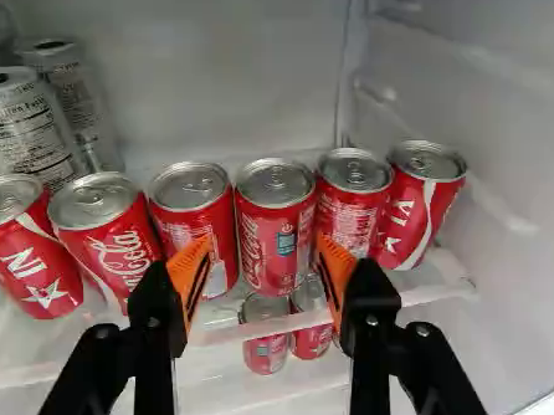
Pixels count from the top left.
Given pixel (180, 270) and pixel (458, 307), return the one closer to the camera.
pixel (180, 270)
Determine whether pixel (149, 6) is located at a distance greater than 230 mm from the camera.
yes
In this picture, how far from the camera is pixel (308, 82)?
398 mm
